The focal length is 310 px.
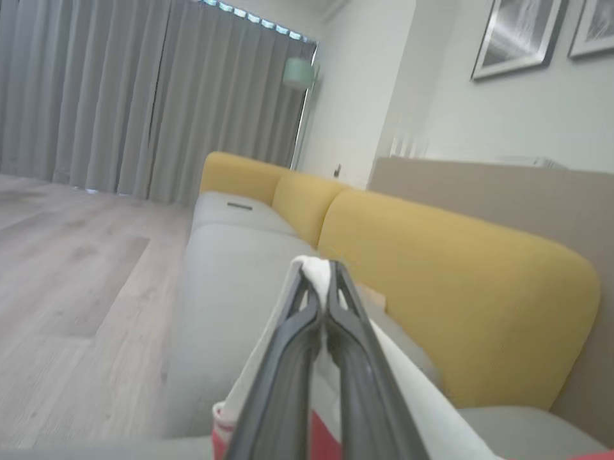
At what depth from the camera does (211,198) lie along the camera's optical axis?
219.3cm

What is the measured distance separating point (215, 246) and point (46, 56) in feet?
10.19

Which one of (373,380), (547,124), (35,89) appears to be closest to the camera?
(373,380)

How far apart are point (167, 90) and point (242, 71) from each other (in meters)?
0.78

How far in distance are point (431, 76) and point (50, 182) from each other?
3460 millimetres

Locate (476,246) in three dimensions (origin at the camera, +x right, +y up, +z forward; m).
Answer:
(0.421, -0.041, 0.757)

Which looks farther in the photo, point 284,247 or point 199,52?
point 199,52

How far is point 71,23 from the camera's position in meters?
2.84

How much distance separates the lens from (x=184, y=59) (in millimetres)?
3171

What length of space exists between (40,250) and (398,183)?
1.83 metres

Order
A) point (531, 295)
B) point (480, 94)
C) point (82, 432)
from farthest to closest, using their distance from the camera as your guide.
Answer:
point (480, 94), point (82, 432), point (531, 295)

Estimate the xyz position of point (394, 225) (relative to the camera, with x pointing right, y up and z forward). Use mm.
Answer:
(301, 16, 1069)

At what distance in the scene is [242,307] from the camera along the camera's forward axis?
0.71 m

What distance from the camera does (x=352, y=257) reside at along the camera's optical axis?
1294 millimetres

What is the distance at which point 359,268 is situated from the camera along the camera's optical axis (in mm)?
1216

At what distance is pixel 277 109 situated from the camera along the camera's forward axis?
354.8 cm

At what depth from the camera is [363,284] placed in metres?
1.16

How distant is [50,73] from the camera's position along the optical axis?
288.2cm

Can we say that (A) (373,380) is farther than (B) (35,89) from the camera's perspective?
No

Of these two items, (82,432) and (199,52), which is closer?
(82,432)

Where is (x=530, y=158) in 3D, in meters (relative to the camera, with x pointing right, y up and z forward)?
(0.757, 0.243, 1.022)

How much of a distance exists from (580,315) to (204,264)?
3.265 feet

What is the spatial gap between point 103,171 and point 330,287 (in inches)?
147.40
